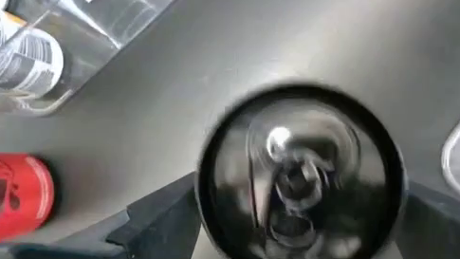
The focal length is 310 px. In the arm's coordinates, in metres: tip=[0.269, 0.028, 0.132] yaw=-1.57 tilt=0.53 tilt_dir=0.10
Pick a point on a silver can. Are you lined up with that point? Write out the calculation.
Silver can: at (299, 190)
Spot straight below the gripper: (294, 189)
Offset right in the picture ≈ 0.000 m
Offset up in the picture ≈ 0.000 m
Picture right, in the arm's axes = (cos(yaw), sin(yaw)) = (cos(-1.57), sin(-1.57)) = (0.001, -1.000)
Picture up, in the arm's axes = (-sin(yaw), cos(yaw)) = (1.000, 0.001)
Move = offset right · picture right + offset up · picture up = 0.000 · (0.001, -1.000) + 0.000 · (1.000, 0.001) = (0.000, 0.000) m
Goal = tip + move = (0.269, 0.028) + (0.000, 0.000) = (0.269, 0.028) m
Length of the move = √(0.000² + 0.000²) = 0.000 m
Lined up (within 0.02 m)? 0.000 < 0.02, so yes
